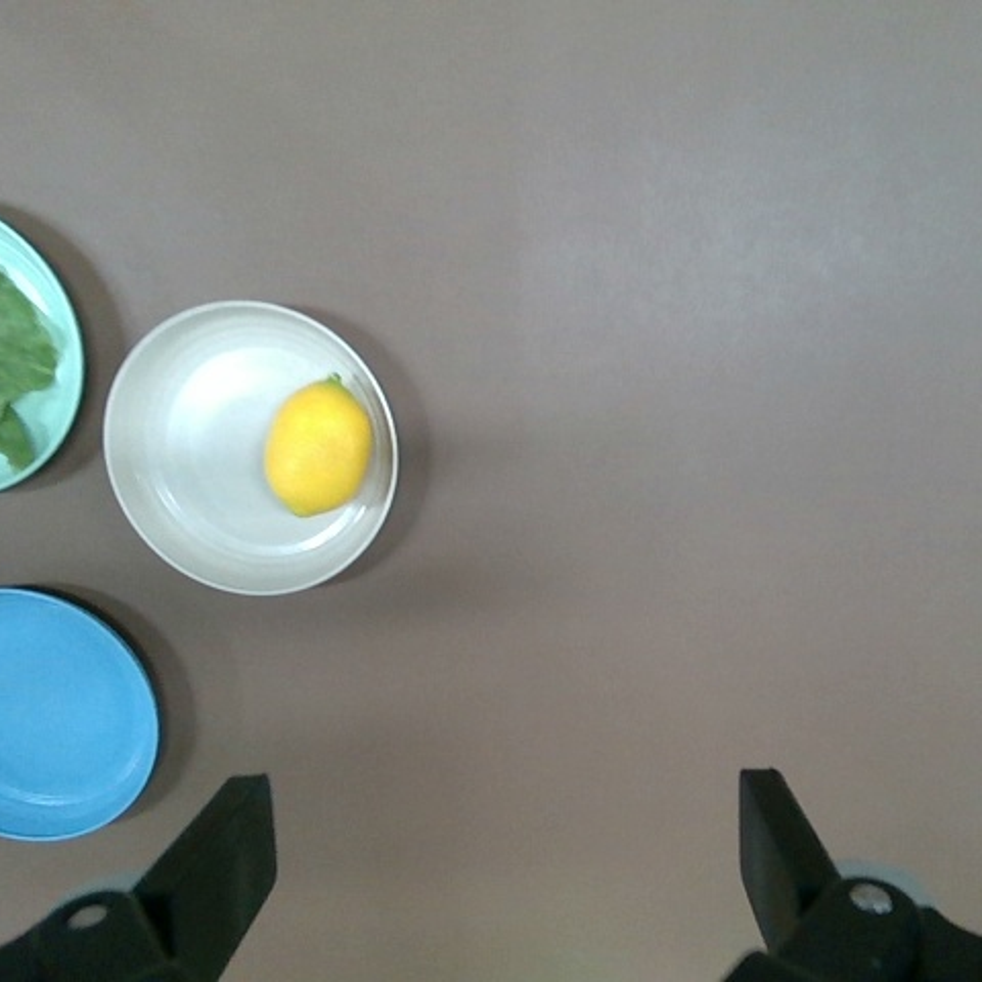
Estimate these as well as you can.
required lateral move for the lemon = left
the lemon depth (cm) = 49
